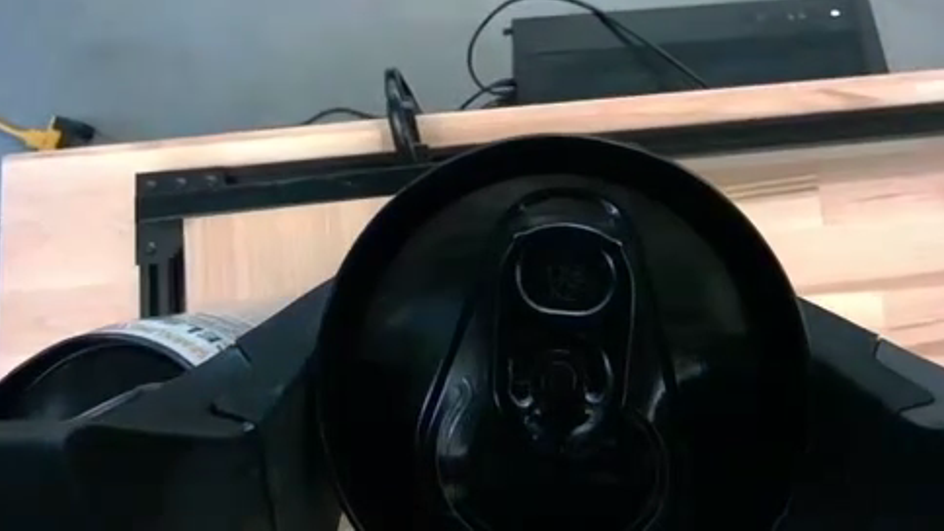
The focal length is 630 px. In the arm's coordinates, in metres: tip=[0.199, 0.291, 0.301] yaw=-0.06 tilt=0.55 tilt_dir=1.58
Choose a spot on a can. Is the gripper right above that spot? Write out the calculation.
Can: pixel (564, 340)
Going straight down, the gripper lands at: (538, 295)
Error right in the picture ≈ 0.002 m
Error up in the picture ≈ -0.006 m
Picture right, in the arm's axes = (cos(yaw), sin(yaw)) = (cos(-0.06), sin(-0.06)) = (0.998, -0.060)
Picture up, in the arm's axes = (-sin(yaw), cos(yaw)) = (0.060, 0.998)
Move = error right * picture right + error up * picture up = 0.002 * (0.998, -0.060) + (-0.006) * (0.060, 0.998) = (0.002, -0.006) m
Goal = tip + move = (0.199, 0.291) + (0.002, -0.006) = (0.201, 0.285) m
Length of the move = sqrt(0.002^2 + (-0.006)^2) = 0.006 m
Lined up (within 0.02 m)? 0.006 < 0.02, so yes
